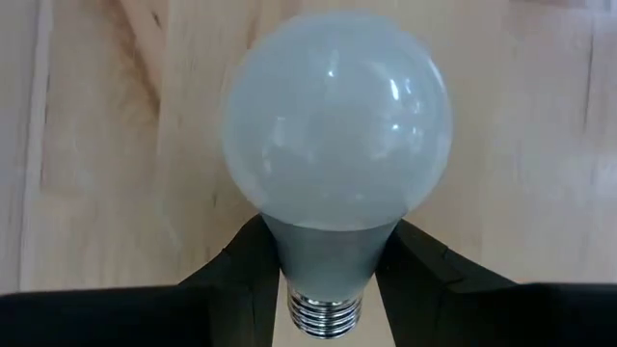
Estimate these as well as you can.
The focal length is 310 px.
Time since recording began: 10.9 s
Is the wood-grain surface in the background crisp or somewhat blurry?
Somewhat blurry
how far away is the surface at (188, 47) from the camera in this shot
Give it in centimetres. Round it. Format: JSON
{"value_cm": 13}
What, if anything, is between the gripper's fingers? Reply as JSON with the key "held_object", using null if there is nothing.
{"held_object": "white light bulb"}
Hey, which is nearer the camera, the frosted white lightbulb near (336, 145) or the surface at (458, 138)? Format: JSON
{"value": "frosted white lightbulb near (336, 145)"}
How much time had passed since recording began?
10.9 s
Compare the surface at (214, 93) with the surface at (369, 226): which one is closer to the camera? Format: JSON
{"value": "surface at (369, 226)"}
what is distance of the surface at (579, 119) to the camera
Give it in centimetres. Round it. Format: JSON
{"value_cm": 14}
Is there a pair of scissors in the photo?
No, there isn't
